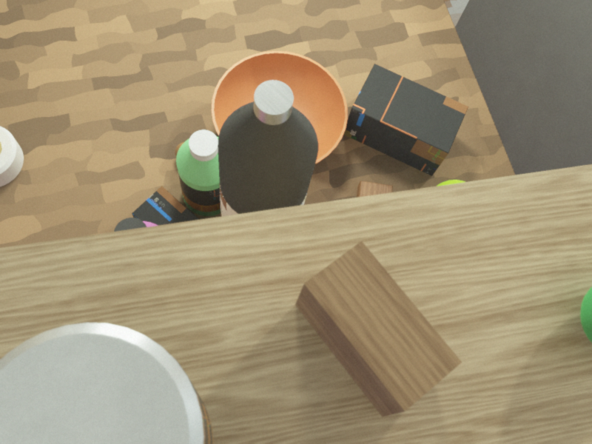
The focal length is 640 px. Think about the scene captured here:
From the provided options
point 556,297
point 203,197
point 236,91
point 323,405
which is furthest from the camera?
point 236,91

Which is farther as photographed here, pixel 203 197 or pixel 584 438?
pixel 203 197

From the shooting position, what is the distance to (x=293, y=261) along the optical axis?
1.080 ft

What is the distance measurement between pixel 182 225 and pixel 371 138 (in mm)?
508

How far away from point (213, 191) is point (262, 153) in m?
0.200

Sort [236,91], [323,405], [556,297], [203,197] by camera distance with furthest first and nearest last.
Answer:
[236,91], [203,197], [556,297], [323,405]

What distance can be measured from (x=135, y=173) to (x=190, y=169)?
13.7 cm

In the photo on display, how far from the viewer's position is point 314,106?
0.821 m

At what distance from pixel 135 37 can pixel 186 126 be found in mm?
150

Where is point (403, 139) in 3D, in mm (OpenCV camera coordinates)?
(131, -100, 773)

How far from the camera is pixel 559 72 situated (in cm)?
110.2

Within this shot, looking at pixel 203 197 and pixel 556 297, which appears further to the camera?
pixel 203 197

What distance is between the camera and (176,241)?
12.88 inches

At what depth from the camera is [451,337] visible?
0.323 meters

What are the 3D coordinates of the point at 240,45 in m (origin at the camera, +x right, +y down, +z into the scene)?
(-0.075, -0.239, 0.859)

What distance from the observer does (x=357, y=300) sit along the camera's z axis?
0.281 meters

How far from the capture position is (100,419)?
0.192 m

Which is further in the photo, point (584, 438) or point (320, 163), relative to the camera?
point (320, 163)

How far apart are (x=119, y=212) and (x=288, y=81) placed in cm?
27.1

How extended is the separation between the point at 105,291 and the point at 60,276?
0.93 inches

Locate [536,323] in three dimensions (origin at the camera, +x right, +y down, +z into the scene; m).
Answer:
(0.125, 0.053, 0.330)

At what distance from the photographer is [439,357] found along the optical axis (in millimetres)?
275

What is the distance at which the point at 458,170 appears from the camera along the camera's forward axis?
825 mm
